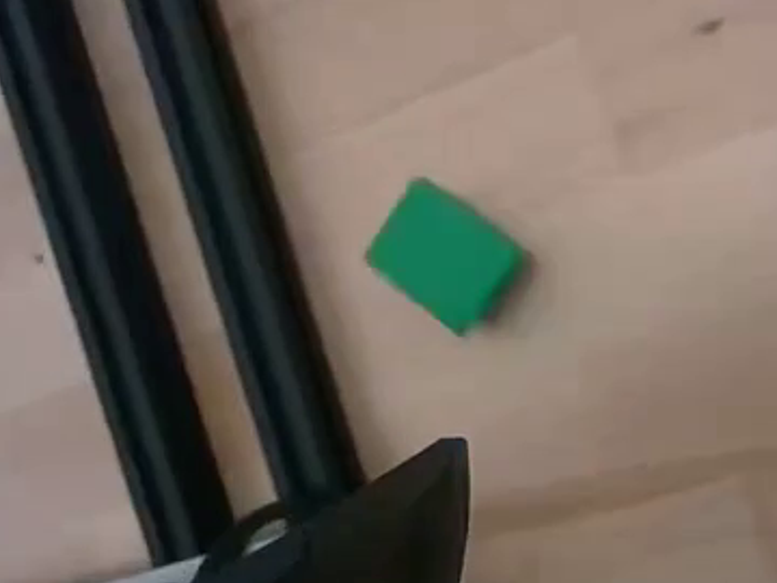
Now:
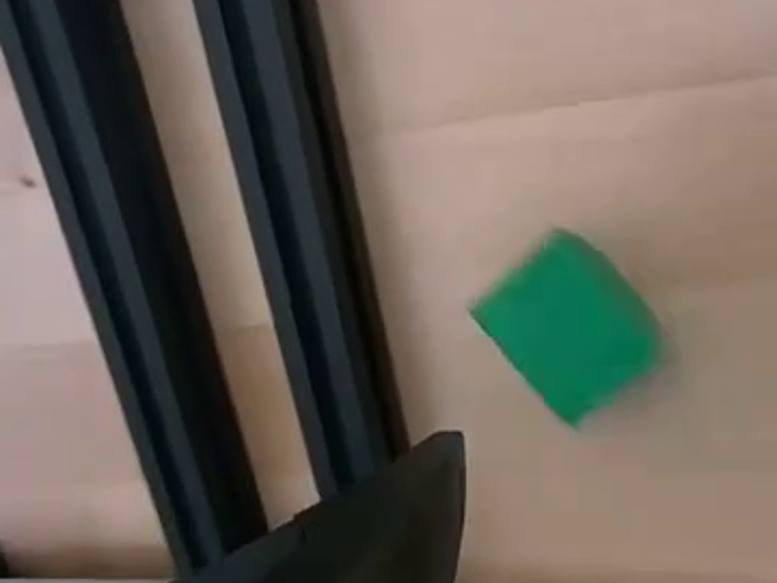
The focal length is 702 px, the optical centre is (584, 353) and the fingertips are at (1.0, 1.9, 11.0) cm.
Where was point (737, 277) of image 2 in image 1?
[572, 195]
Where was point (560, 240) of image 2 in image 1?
[422, 187]
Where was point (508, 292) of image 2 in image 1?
[387, 231]
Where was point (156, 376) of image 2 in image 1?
[135, 392]
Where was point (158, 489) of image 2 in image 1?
[139, 500]
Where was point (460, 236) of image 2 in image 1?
[357, 217]
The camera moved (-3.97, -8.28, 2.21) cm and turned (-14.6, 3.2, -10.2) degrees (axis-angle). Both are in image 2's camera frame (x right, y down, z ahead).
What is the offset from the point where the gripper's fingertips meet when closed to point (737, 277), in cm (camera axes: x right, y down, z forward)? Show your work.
Same point in image 1: (572, 195)
Lens distortion: small
With the camera's turn undone = (572, 195) rotated by (14.6, -3.2, 10.2) degrees = (578, -12)
Shift in y = -12 − 277 = -289 px
Pixels from centre = -12 − 353 = -365 px
Depth = (focal length × move down − pixels from centre × move ahead) / shift = (702 × (-8.28) − (-365) × 2.21) / (-289) = (-5812.56 − (-806.65)) / (-289) = -5005.91 / (-289) = 17.3 cm
Right of the camera = (x − centre x) × depth / focal length = (737 − 584) × 17.3 / 702 = 3.8 cm
Down from the camera = (y − centre y) × depth / focal length = (277 − 353) × 17.3 / 702 = -1.9 cm
From the fingertips = (right, down, depth) − fingertips = (3.8, -1.9, 17.3) − (1.0, 1.9, 11.0) = (2.8, -3.8, 6.3) cm
Between the fingers? no
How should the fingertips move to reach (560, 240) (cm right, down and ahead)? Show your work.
Same point in image 1: (422, 187)
Lens distortion: small
With the camera's turn undone = (422, 187) rotated by (14.6, -3.2, 10.2) degrees = (414, -57)
Shift in y = -57 − 240 = -297 px
Pixels from centre = -57 − 353 = -410 px
Depth = (focal length × move down − pixels from centre × move ahead) / shift = (702 × (-8.28) − (-410) × 2.21) / (-297) = (-5812.56 − (-906.1)) / (-297) = -4906.46 / (-297) = 16.5 cm
Right of the camera = (x − centre x) × depth / focal length = (560 − 584) × 16.5 / 702 = -0.6 cm
Down from the camera = (y − centre y) × depth / focal length = (240 − 353) × 16.5 / 702 = -2.7 cm
From the fingertips = (right, down, depth) − fingertips = (-0.6, -2.7, 16.5) − (1.0, 1.9, 11.0) = (-1.6, -4.6, 5.5) cm
Between the fingers? no
